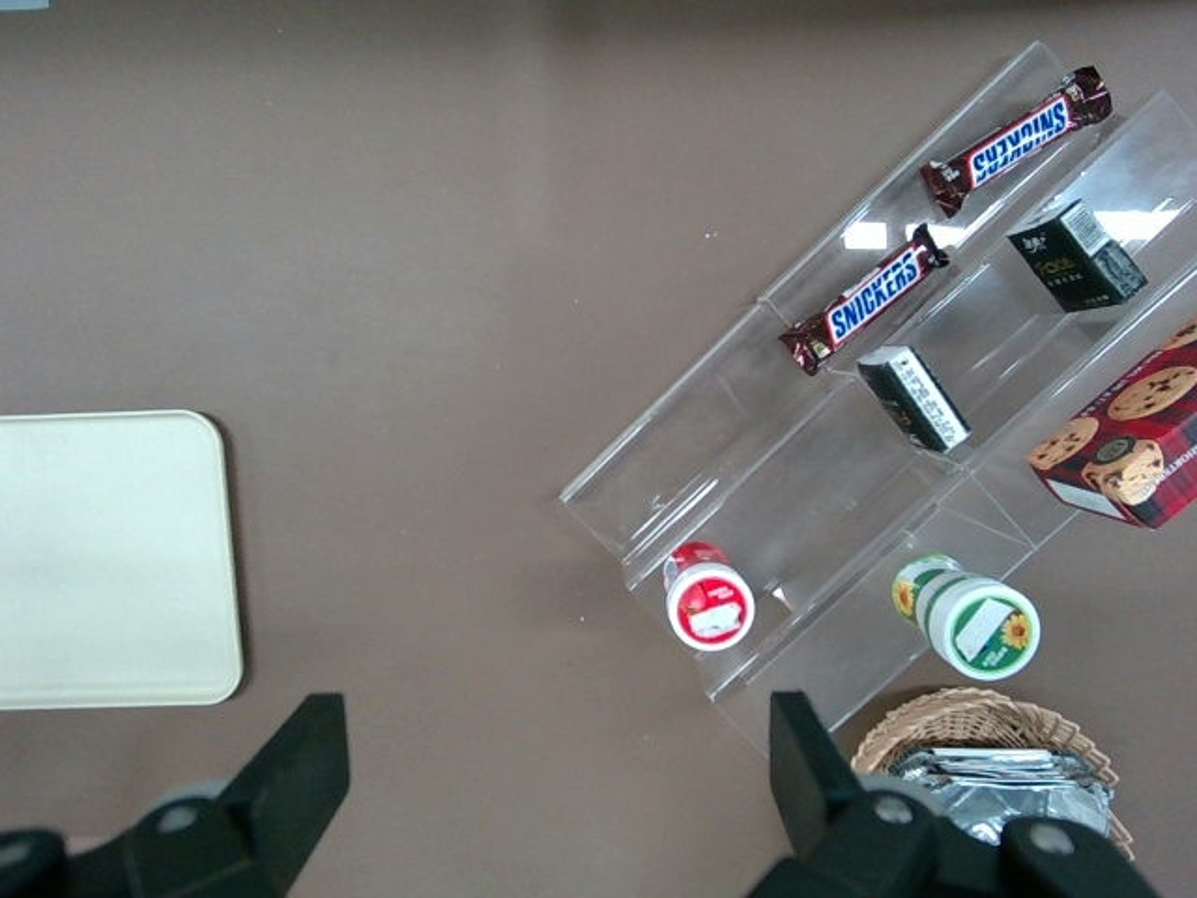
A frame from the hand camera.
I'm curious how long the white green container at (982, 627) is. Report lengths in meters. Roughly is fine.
0.08 metres
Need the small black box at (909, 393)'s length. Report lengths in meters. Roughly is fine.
0.08 metres
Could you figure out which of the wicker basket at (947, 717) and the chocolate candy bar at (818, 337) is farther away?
the wicker basket
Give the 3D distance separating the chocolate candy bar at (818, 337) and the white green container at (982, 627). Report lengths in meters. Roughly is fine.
0.23 metres
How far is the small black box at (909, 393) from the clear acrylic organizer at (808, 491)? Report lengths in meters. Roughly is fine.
0.18 metres
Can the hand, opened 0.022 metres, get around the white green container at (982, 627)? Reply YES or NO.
NO
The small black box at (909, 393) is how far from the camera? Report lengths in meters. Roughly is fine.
0.45 metres
